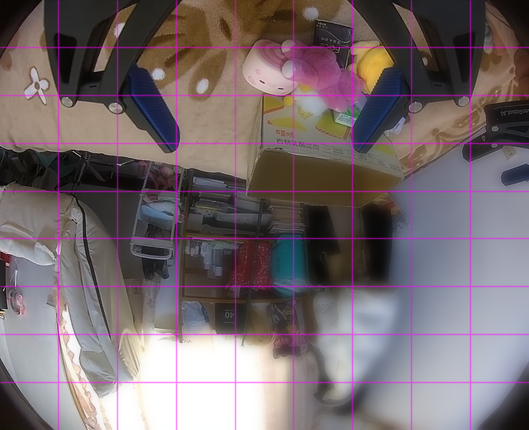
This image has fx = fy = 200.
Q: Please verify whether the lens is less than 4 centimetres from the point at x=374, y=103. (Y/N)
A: N
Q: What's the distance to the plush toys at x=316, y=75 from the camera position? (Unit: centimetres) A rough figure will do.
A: 18 centimetres
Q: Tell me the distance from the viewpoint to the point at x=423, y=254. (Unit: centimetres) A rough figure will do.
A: 95 centimetres
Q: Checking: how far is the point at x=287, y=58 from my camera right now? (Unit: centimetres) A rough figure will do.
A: 19 centimetres
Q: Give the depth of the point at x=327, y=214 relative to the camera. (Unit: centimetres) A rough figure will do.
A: 123 centimetres
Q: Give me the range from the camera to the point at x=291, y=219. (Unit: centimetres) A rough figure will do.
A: 117 centimetres
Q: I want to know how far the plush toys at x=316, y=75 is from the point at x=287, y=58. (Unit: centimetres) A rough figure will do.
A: 4 centimetres
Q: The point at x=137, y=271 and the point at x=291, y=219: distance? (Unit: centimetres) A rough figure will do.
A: 98 centimetres
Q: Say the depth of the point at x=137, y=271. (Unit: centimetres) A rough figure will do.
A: 101 centimetres
